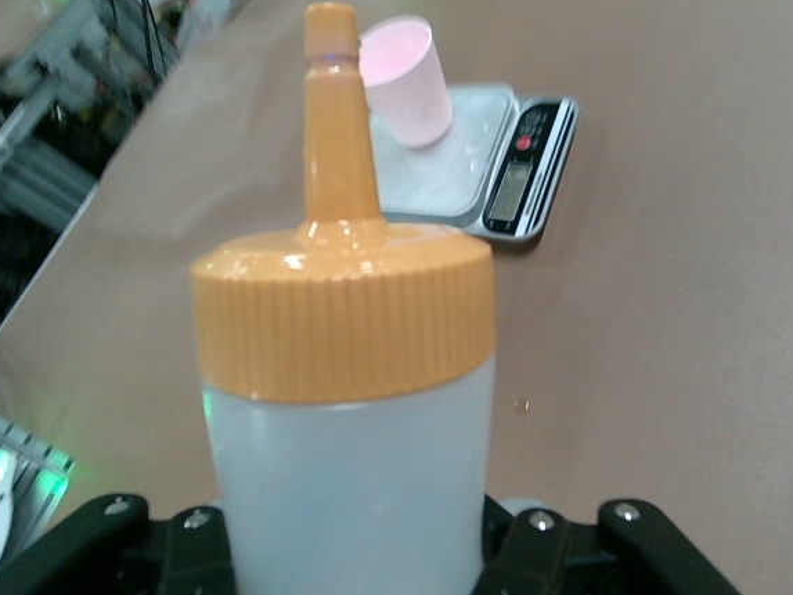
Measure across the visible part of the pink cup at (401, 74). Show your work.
Physical size: about 10.6 cm
Edges: (387, 19), (421, 146)
Apparent size = sqrt((421 - 387)^2 + (146 - 19)^2) = 131 px
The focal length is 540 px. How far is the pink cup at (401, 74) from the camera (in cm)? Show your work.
Distance = focal length * physical size / apparent size = 540 * 10.6 / 131 = 43.7 cm
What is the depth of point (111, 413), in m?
0.518
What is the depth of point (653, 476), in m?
0.322
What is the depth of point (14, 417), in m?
0.570
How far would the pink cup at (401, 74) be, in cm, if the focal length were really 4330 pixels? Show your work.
Distance = focal length * physical size / apparent size = 4330 * 10.6 / 131 = 350.4 cm
